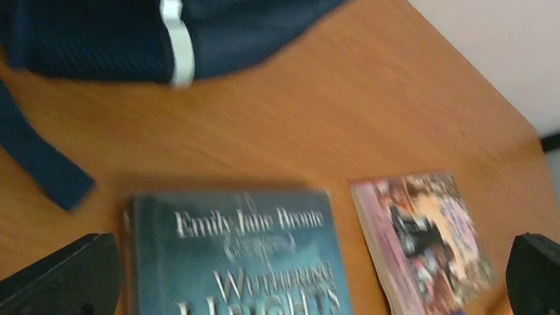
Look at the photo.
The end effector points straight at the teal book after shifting 4.0 cm to the left and 11.6 cm down.
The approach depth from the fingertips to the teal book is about 9.5 cm.
